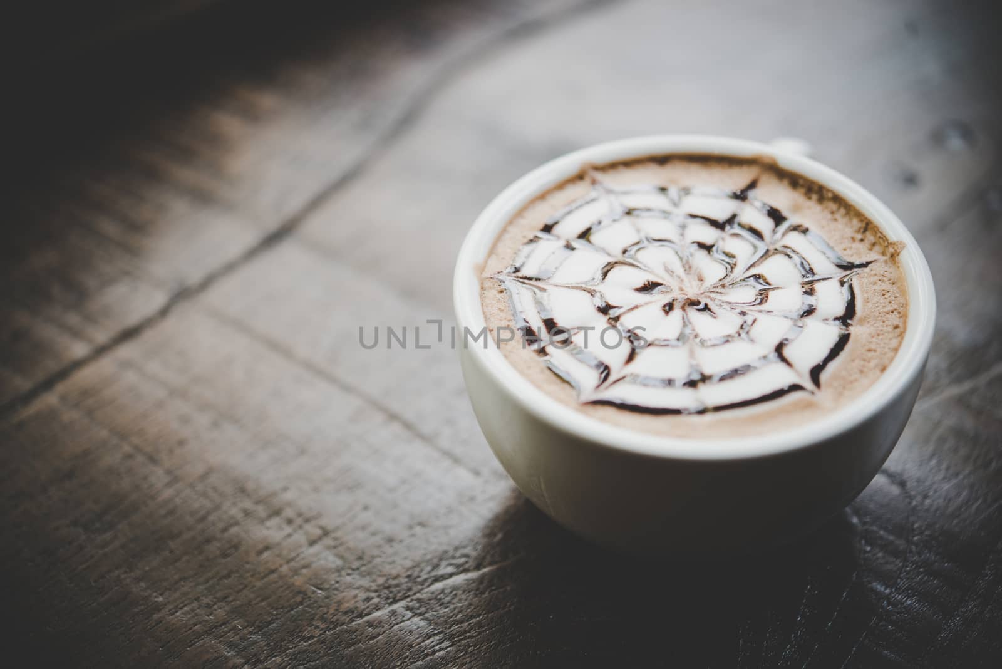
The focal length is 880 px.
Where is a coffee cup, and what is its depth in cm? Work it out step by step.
Pixel: (671, 468)
Endpoints: (466, 384), (903, 424)
Apparent size = √((903 - 466)² + (424 - 384)²) = 439 px
Actual size ≈ 9.3 cm
Depth = focal length · actual size / apparent size = 880 · 9.3 / 439 = 18.6 cm
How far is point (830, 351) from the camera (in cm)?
19.5
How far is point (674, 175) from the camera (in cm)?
24.3
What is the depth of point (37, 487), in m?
0.253
